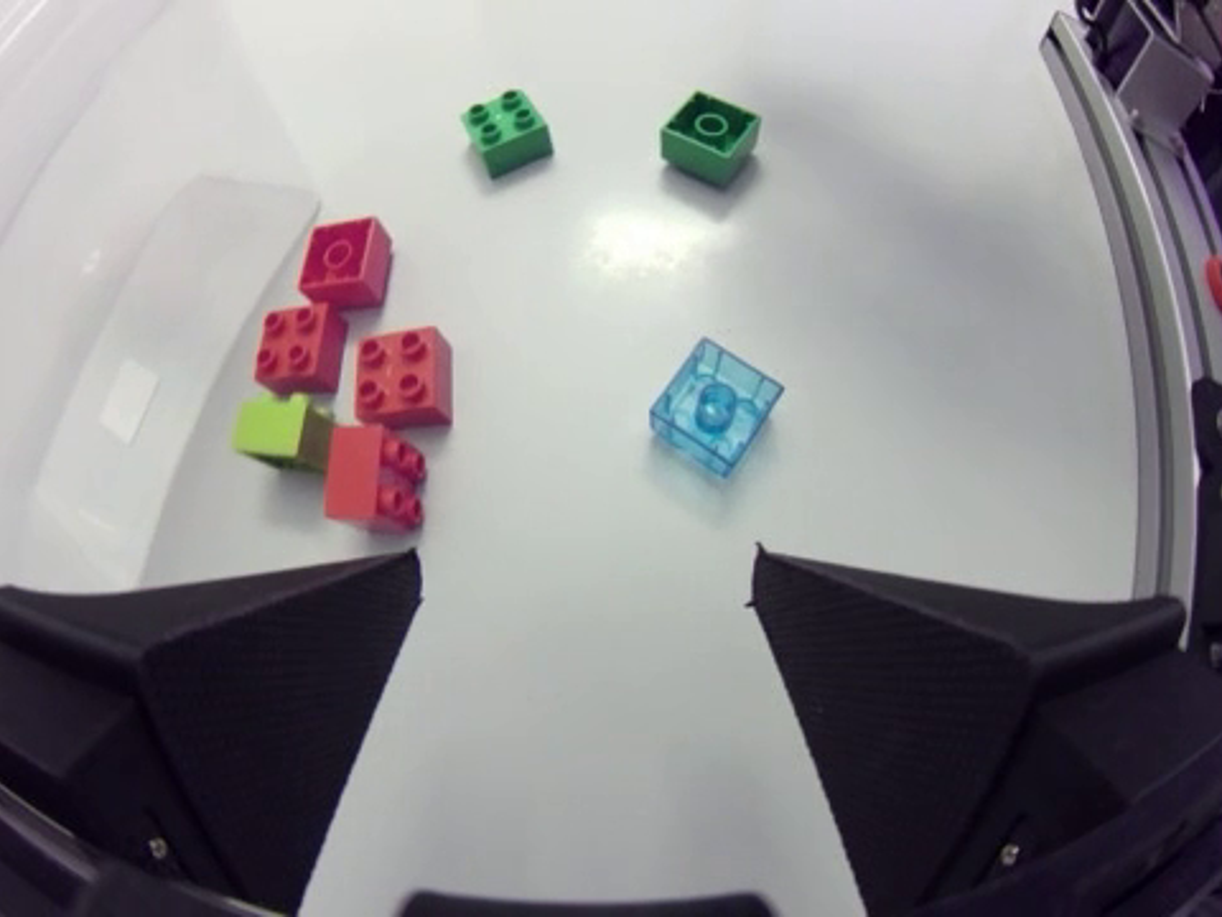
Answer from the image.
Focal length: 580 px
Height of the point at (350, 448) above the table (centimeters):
3.1
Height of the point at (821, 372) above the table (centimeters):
0.0
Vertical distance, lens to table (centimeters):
19.3
